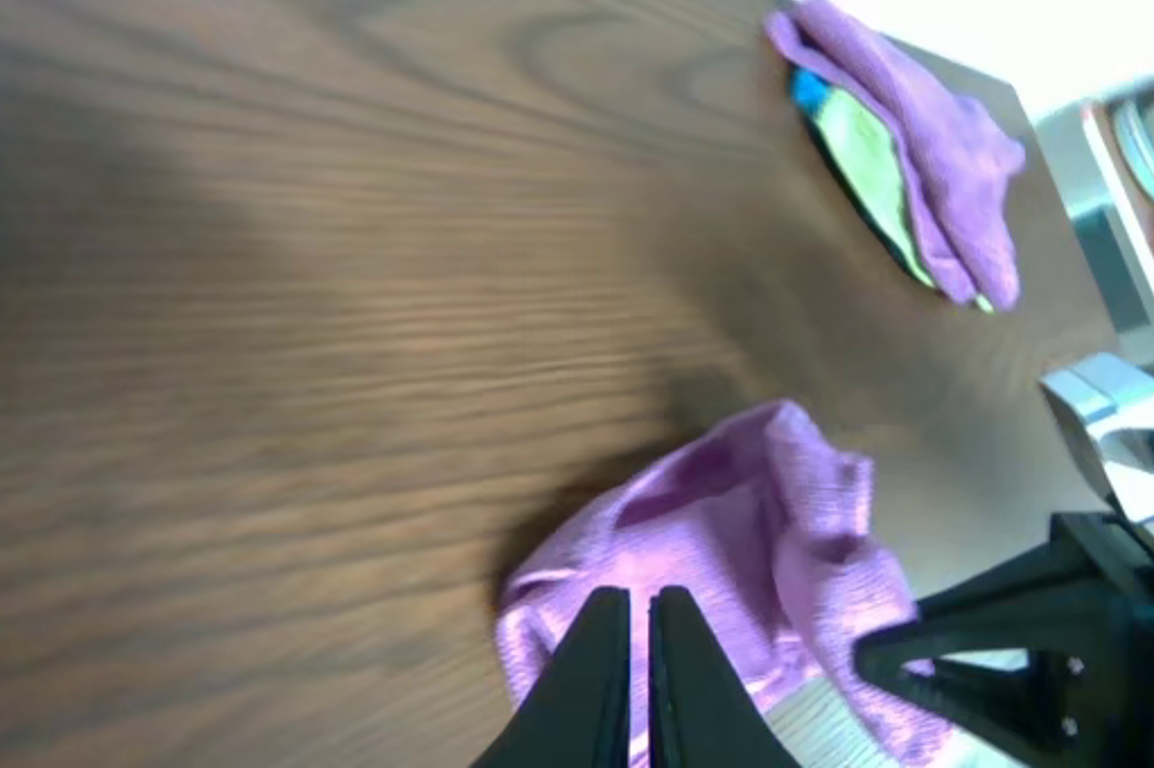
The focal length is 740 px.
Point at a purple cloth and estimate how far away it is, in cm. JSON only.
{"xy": [960, 159], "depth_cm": 48.8}
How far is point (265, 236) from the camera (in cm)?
24.9
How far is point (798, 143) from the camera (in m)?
0.503
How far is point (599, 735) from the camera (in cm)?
6.2
